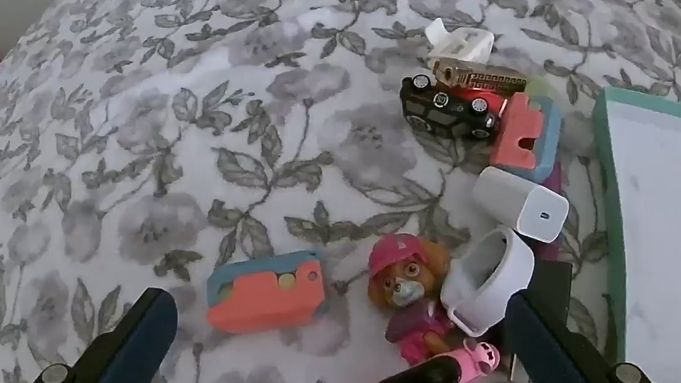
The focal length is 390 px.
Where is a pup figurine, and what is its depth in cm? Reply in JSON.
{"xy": [409, 266], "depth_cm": 19.5}
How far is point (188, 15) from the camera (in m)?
0.41
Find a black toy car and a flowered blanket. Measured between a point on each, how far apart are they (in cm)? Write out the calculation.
Black toy car: at (434, 110), depth ≈ 25.2 cm
Flowered blanket: at (202, 107), depth ≈ 31.8 cm
Offset across the image ≈ 18.3 cm
Depth offset = 31.8 - 25.2 = 6.6 cm
Total distance = √(offset across the image² + depth offset²) = √(18.3² + 6.6²) = 19.5 cm
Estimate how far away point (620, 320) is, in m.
0.16
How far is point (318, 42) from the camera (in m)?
0.34
